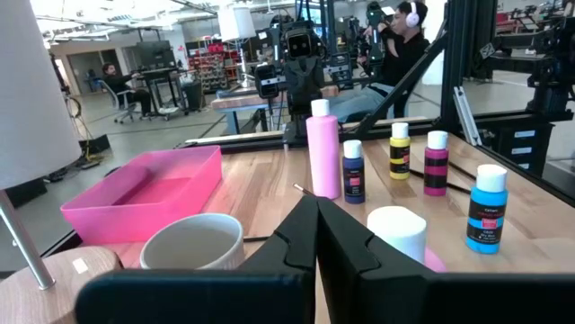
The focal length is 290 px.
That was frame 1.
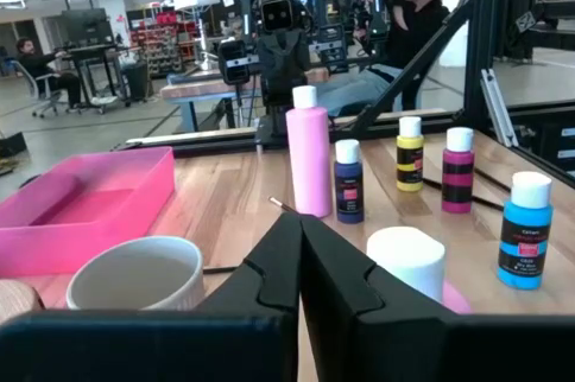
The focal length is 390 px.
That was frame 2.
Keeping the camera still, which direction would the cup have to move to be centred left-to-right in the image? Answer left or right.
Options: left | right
right

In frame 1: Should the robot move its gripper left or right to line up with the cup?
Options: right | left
left

